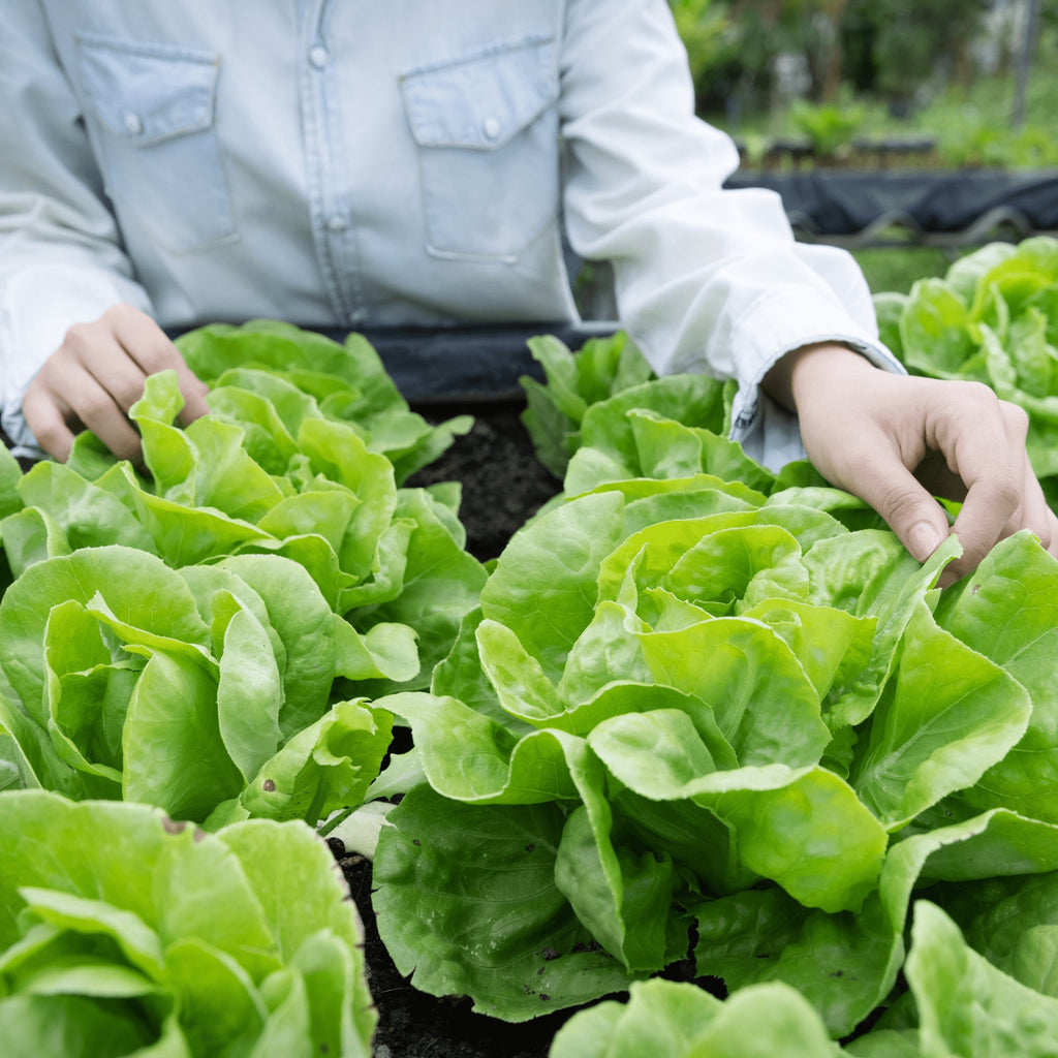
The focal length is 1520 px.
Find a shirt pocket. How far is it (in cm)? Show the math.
Location: (488, 148)
Opposite edges: (479, 258), (494, 47)
Span in the image = sqrt((494 - 479)^2 + (258 - 47)^2) = 212 px
Real span ≈ 14.0 cm
Depth = focal length * real span / span in the image = 1520 * 14.0 / 212 = 100.4 cm
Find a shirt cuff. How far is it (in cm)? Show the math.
Location: (774, 345)
Opposite edges: (742, 444), (829, 301)
Span in the image = sqrt((829 - 742)^2 + (444 - 301)^2) = 167 px
Real span ≈ 9.5 cm
Depth = focal length * real span / span in the image = 1520 * 9.5 / 167 = 86.5 cm
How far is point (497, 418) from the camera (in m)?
1.113
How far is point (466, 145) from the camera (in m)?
0.992
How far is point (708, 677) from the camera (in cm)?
65.1
